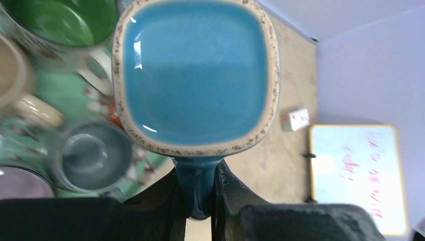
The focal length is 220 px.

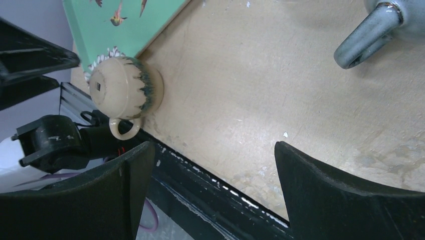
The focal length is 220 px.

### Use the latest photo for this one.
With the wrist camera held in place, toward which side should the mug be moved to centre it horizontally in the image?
Right

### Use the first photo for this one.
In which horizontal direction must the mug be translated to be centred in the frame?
Right

